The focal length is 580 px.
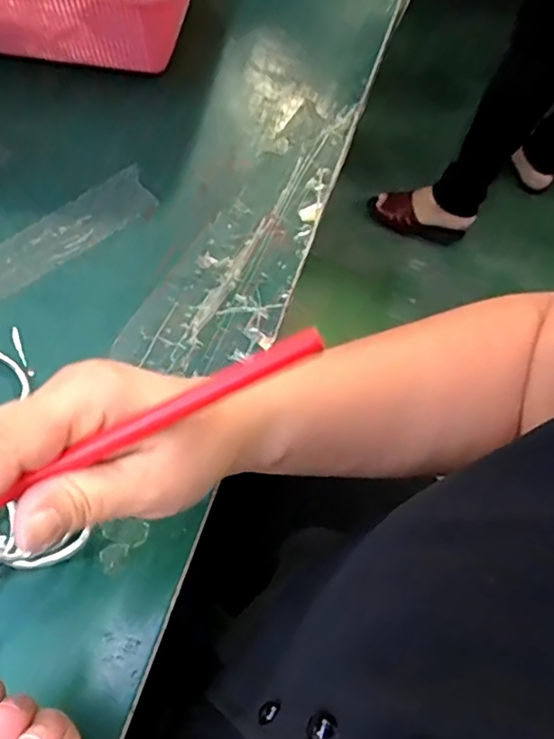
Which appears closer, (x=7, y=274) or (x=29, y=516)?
(x=29, y=516)

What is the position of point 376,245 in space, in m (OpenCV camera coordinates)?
(0.202, -0.253, 1.353)

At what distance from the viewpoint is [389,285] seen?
52.65 inches

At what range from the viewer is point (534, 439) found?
231mm

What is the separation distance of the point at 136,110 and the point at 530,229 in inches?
48.13

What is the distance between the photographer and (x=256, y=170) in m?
0.454

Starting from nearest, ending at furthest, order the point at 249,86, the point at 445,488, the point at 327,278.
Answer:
the point at 445,488, the point at 249,86, the point at 327,278

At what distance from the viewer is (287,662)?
24.3 cm

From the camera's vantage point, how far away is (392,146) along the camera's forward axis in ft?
4.868

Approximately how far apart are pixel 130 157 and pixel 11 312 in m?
0.152

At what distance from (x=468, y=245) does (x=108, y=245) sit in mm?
1123

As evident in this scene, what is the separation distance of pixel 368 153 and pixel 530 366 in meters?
1.268

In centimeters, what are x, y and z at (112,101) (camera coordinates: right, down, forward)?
(-13.1, -20.4, 46.7)

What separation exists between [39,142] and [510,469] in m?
0.402

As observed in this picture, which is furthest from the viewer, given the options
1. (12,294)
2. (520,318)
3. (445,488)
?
(12,294)

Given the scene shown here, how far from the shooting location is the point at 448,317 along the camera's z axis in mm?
328

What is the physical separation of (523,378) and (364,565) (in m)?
0.122

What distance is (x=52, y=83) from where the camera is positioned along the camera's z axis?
47.4cm

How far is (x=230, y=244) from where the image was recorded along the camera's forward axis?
41.8 centimetres

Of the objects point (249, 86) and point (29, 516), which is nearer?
point (29, 516)

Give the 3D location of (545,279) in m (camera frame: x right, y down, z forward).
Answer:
(0.597, -0.189, 1.490)

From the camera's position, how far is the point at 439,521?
22.6 cm

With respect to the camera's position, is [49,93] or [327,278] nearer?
[49,93]
